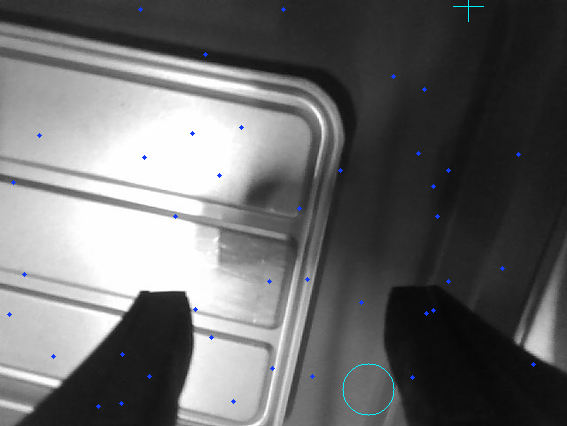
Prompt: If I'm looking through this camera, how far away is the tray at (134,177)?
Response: About 160 millimetres.

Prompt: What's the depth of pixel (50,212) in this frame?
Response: About 167 millimetres.

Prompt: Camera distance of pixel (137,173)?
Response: About 159 millimetres.

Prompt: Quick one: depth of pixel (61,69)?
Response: About 152 millimetres.

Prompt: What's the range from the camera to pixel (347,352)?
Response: About 173 millimetres.

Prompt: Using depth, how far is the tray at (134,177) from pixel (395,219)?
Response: About 96 millimetres.

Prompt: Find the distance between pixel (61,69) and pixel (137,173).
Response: About 43 millimetres.

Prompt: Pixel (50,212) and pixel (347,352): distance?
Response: About 126 millimetres.

